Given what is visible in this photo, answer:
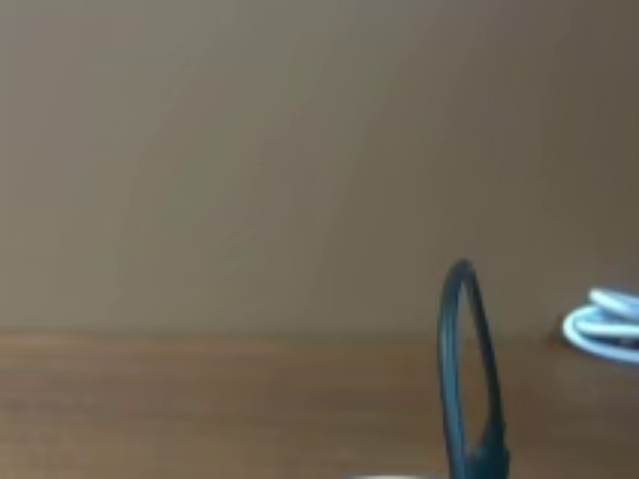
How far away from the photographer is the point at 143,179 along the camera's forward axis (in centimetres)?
60.3

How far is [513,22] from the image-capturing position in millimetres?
623

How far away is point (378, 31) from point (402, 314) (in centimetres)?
18.2

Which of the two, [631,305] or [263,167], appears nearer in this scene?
[263,167]

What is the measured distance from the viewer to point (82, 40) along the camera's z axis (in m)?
0.569

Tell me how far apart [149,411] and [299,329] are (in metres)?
0.152

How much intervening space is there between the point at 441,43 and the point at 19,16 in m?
0.245

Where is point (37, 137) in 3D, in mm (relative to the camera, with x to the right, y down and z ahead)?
(-169, -63, 581)

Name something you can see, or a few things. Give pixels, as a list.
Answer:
- cable (486, 477)

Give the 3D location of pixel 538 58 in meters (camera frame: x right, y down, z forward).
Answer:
(0.121, -0.103, 0.633)

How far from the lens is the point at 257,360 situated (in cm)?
61.1

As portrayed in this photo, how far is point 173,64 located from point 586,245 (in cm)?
28.8

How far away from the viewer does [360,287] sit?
2.157 ft

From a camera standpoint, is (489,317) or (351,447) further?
(489,317)

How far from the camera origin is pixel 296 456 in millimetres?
508

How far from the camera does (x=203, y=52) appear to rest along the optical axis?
588 mm

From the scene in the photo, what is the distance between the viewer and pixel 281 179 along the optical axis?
0.623m

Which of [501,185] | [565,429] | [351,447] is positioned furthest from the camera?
[501,185]
